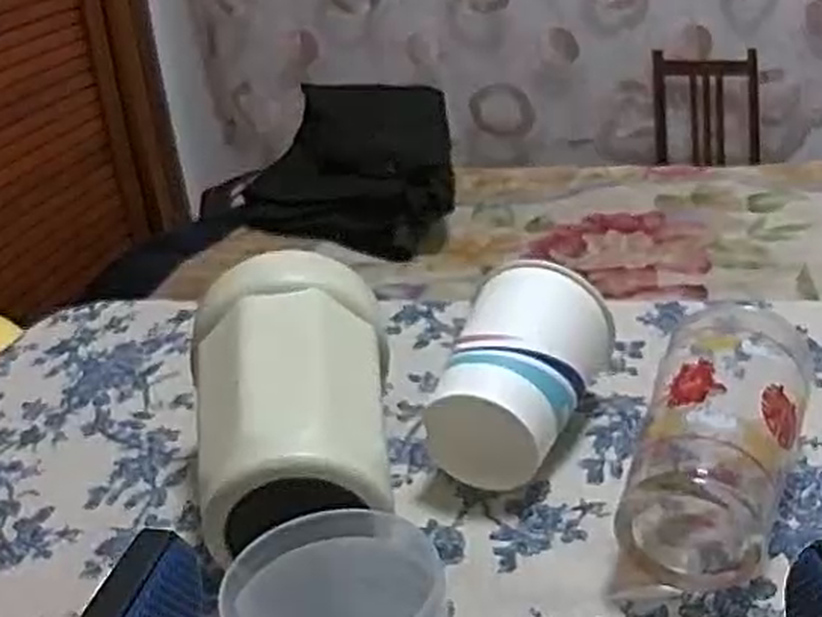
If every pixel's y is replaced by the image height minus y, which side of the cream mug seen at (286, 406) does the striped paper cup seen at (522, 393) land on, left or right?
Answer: Right
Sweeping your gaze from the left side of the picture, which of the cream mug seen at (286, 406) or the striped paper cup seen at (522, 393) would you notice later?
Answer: The striped paper cup
